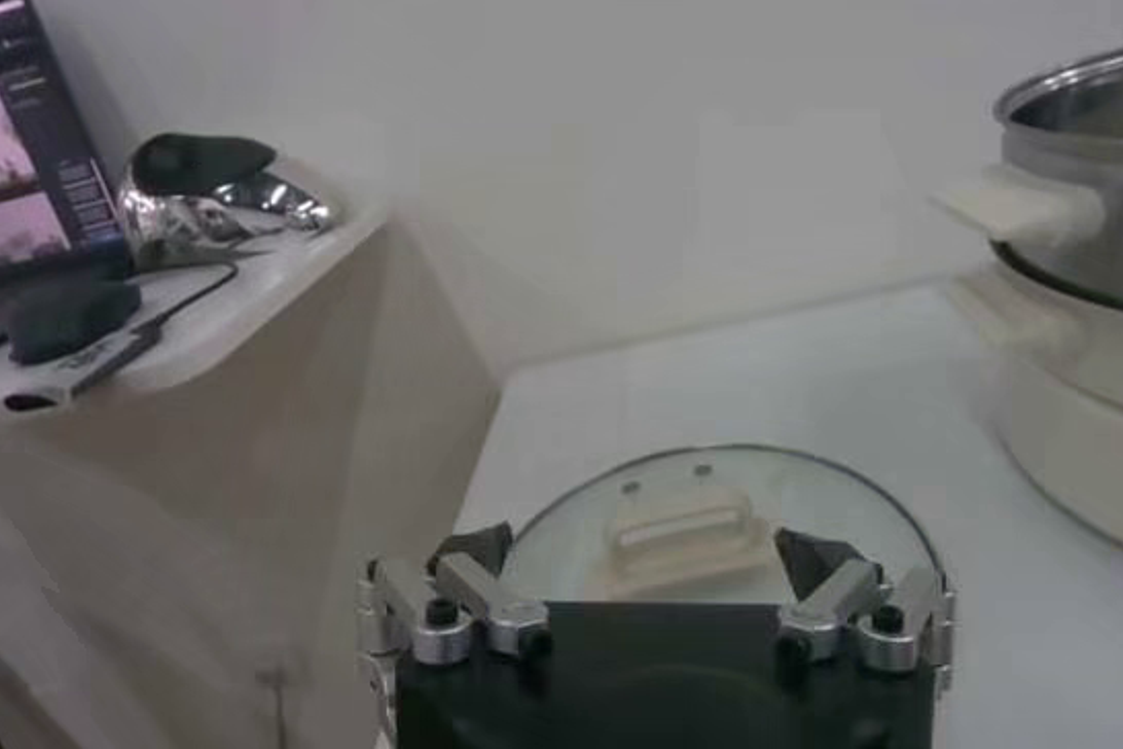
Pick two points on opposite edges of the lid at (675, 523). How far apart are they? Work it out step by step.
Actual span ~ 25.8 cm
Edge pixels: (529, 523), (916, 523)
Span in pixels = 916 - 529 = 387 px
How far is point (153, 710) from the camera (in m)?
0.954
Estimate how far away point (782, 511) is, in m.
0.447
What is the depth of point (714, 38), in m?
0.598
